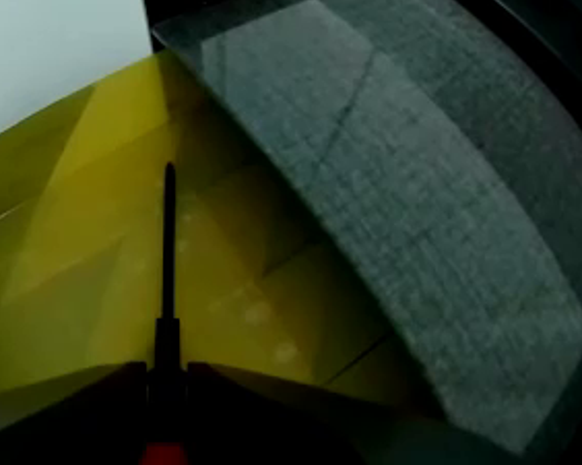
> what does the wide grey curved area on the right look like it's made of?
It looks like a woven fabric or a fabric-textured material.
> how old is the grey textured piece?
can't tell from a photo
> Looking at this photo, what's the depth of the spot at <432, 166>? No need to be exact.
10 centimetres
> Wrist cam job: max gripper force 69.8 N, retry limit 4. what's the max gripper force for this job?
69.8 N
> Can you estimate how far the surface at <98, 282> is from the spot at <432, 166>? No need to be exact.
13 centimetres
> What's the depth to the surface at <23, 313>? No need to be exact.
10 centimetres
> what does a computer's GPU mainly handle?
graphics and parallel computation
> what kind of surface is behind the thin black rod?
It's a yellow surface with some darker lines and shadowed patches.
